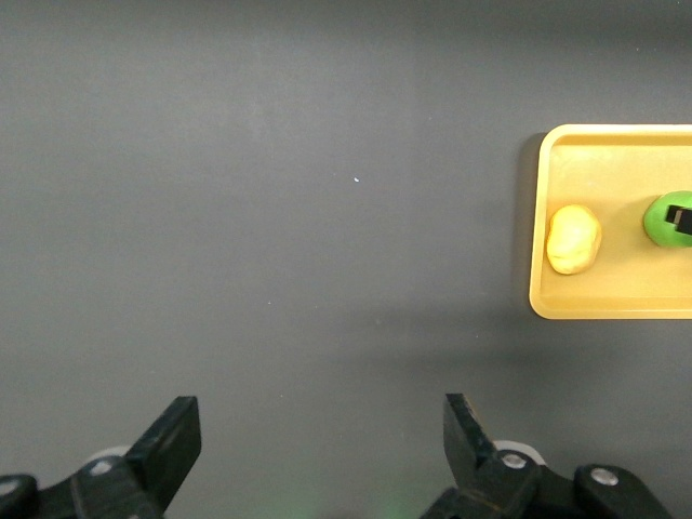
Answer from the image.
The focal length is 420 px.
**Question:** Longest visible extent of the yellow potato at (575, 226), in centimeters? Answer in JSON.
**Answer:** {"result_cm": 9.1}

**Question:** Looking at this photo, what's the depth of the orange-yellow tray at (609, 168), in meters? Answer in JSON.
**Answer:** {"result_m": 0.573}

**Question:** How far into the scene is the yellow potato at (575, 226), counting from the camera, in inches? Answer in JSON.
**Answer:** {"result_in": 21.3}

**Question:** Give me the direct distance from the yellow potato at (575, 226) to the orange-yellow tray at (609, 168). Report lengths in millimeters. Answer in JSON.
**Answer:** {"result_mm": 110}

